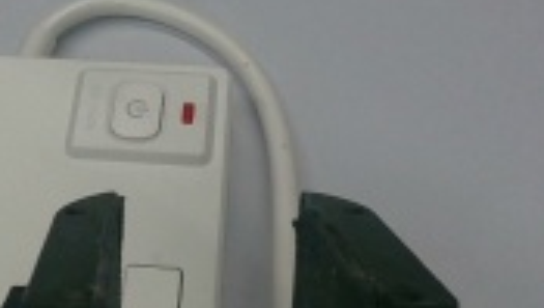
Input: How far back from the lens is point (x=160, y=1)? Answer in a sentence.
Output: The distance between the lens and point (x=160, y=1) is 226 mm.
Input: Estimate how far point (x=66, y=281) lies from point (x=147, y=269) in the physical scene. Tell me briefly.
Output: Straight-line distance, point (x=147, y=269) to point (x=66, y=281): 83 mm.
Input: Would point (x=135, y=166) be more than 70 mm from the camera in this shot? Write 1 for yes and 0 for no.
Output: 1
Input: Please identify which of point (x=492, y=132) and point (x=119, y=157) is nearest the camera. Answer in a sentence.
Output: Depth-wise, of point (x=492, y=132) and point (x=119, y=157), the nearer is point (x=119, y=157).
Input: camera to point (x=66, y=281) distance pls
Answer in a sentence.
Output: From the look of it, point (x=66, y=281) is 78 mm from the camera.
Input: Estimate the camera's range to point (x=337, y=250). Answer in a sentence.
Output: The photo places point (x=337, y=250) at a depth of 88 mm.
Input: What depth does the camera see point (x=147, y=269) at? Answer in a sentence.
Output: From the look of it, point (x=147, y=269) is 159 mm from the camera.
